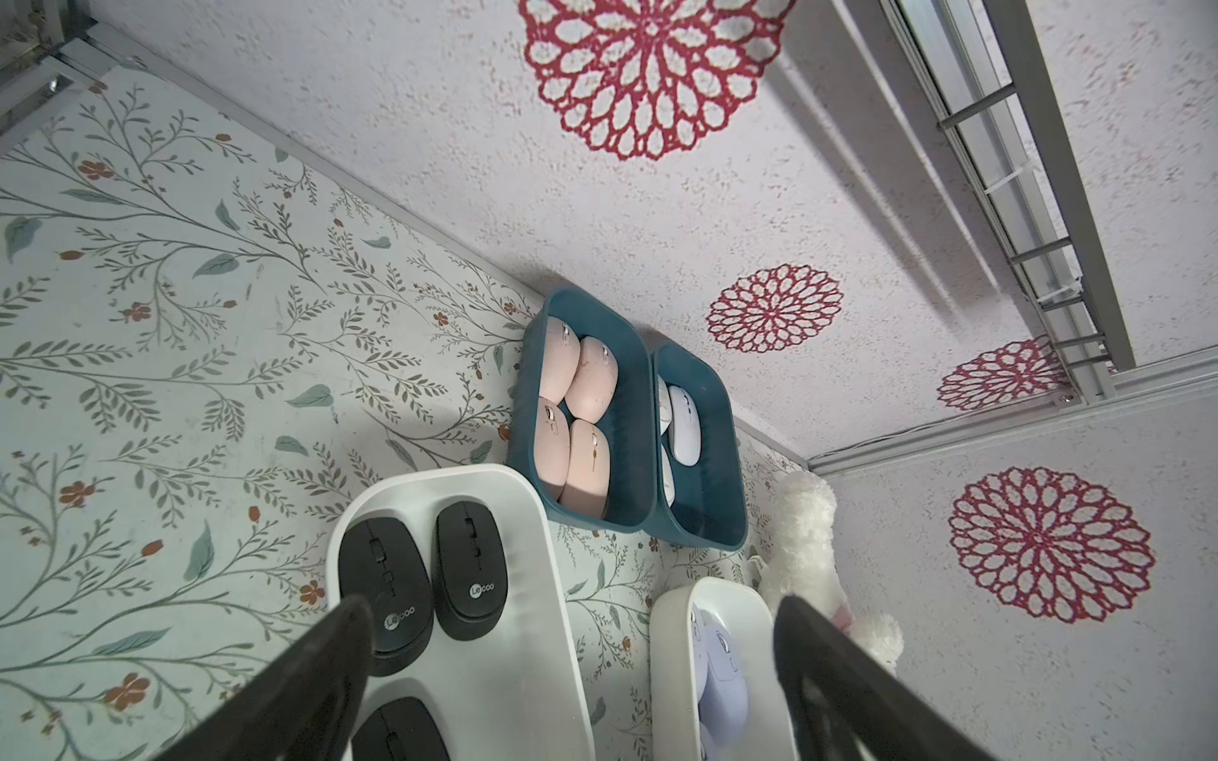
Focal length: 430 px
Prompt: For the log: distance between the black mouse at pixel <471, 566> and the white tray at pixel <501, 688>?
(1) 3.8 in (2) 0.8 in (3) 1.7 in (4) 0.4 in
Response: 1

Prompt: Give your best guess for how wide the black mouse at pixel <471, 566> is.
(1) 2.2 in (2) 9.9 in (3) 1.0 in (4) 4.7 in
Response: 1

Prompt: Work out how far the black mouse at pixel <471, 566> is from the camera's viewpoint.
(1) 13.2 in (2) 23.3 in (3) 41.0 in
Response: 1

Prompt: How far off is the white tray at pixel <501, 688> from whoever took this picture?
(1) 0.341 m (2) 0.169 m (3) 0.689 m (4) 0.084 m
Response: 1

